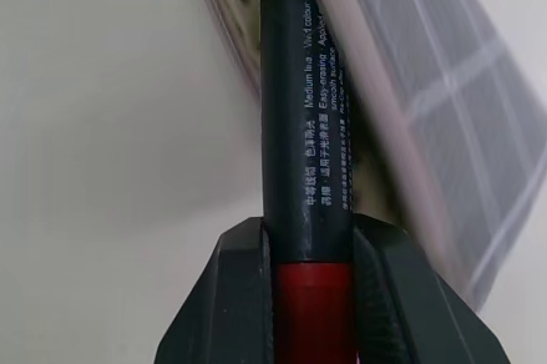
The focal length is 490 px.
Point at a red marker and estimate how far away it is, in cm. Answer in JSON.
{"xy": [304, 84], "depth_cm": 9.1}
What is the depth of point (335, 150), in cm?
9.1
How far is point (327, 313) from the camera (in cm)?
8.4
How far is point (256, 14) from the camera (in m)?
0.108
